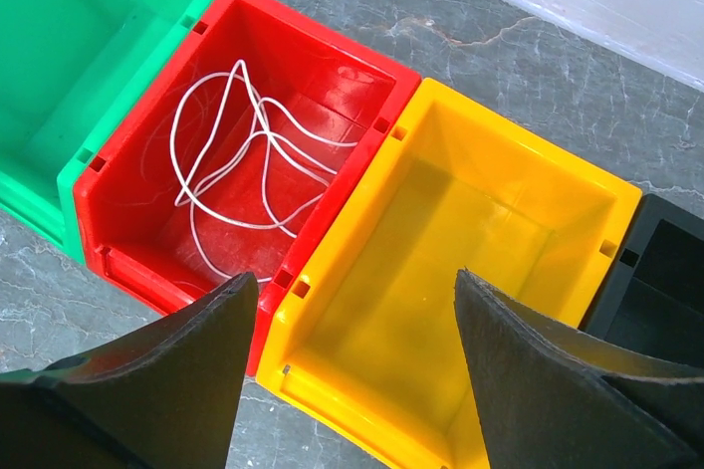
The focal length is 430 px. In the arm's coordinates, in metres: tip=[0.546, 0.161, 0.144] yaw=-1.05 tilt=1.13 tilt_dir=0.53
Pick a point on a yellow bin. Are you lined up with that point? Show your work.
Yellow bin: pixel (476, 199)
Going straight down, the gripper lands at: (358, 306)
Error right in the image ≈ 0.077 m
Error up in the image ≈ 0.069 m
Image right, in the arm's axes = (cos(yaw), sin(yaw)) = (cos(-1.05), sin(-1.05)) = (0.498, -0.867)
Image up, in the arm's axes = (-sin(yaw), cos(yaw)) = (0.867, 0.498)
Move = error right × image right + error up × image up = 0.077 × (0.498, -0.867) + 0.069 × (0.867, 0.498) = (0.098, -0.032) m
Goal = tip + move = (0.546, 0.161) + (0.098, -0.032) = (0.644, 0.129) m
Length of the move = √(0.098² + (-0.032)²) = 0.103 m
Lined up (within 0.02 m)? 0.103 ≥ 0.02, so no
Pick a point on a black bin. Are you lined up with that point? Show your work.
Black bin: pixel (687, 304)
Going straight down, the gripper lands at: (358, 306)
Error right in the image ≈ 0.202 m
Error up in the image ≈ 0.001 m
Image right, in the arm's axes = (cos(yaw), sin(yaw)) = (cos(-1.05), sin(-1.05)) = (0.498, -0.867)
Image up, in the arm's axes = (-sin(yaw), cos(yaw)) = (0.867, 0.498)
Move = error right × image right + error up × image up = 0.202 × (0.498, -0.867) + 0.001 × (0.867, 0.498) = (0.101, -0.175) m
Goal = tip + move = (0.546, 0.161) + (0.101, -0.175) = (0.647, -0.014) m
Length of the move = √(0.101² + (-0.175)²) = 0.202 m
Lined up (within 0.02 m)? 0.202 ≥ 0.02, so no
